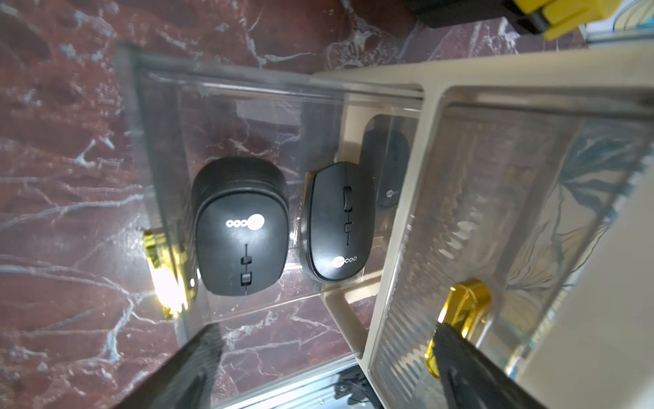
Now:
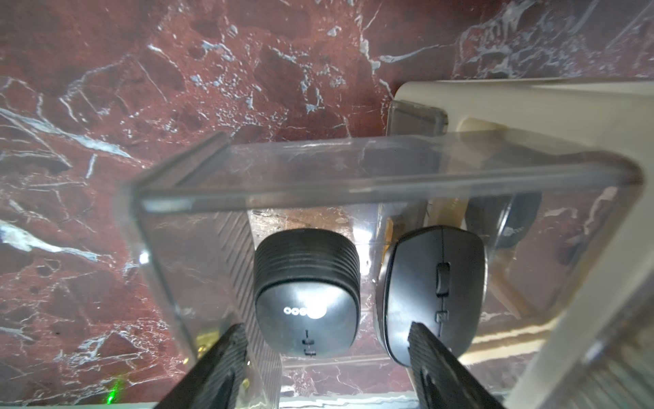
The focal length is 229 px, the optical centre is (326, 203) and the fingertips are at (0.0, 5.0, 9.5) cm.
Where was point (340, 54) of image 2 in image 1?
[229, 48]
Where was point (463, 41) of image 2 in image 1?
[329, 53]
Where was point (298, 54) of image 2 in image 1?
[188, 41]
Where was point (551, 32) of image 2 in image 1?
[386, 56]
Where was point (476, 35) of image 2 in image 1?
[337, 50]
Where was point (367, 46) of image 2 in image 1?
[253, 45]
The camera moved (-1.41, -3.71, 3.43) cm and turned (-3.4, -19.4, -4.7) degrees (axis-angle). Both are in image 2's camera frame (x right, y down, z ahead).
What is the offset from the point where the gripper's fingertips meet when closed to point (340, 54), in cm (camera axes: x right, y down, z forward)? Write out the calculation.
In image 1: (229, 48)
Lens distortion: small, but non-square pixels can throw off triangulation
Depth by eye ≈ 16.7 cm
Right of the camera ≈ 1.0 cm
Down from the camera ≈ -10.2 cm
From the fingertips = (right, down, depth) − fingertips = (1.0, -10.2, 16.7) − (0.0, 5.0, 9.5) = (1.0, -15.2, 7.2) cm
If I closed now, would that point be between the fingertips? no
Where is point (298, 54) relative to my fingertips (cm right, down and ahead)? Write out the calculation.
In image 1: (188, 41)
Lens distortion: small, but non-square pixels can throw off triangulation
Depth by eye ≈ 16.3 cm
Right of the camera ≈ -2.0 cm
Down from the camera ≈ -10.0 cm
From the fingertips = (right, down, depth) − fingertips = (-2.0, -10.0, 16.3) − (0.0, 5.0, 9.5) = (-2.0, -15.0, 6.8) cm
If I closed now, would that point be between the fingertips? no
